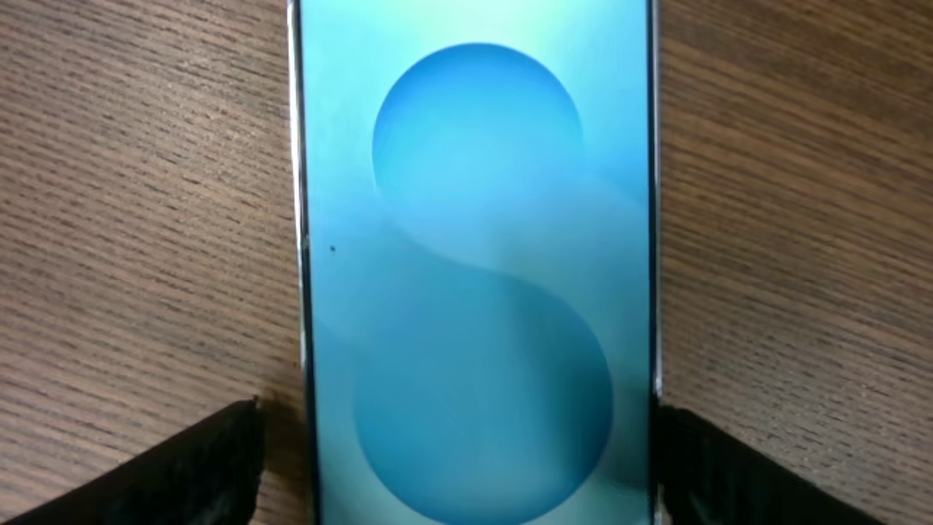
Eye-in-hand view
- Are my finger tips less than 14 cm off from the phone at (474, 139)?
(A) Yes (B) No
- A
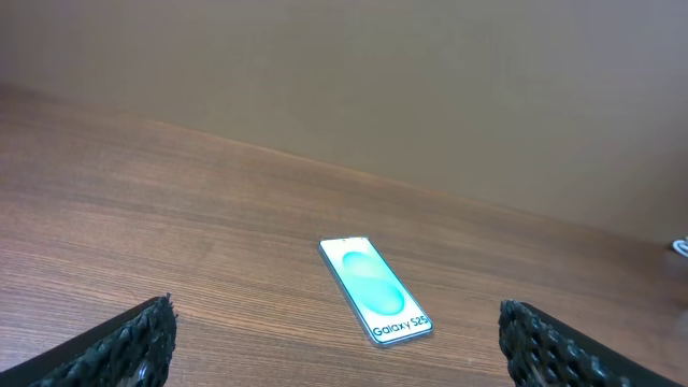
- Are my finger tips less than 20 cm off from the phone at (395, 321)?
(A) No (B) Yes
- A
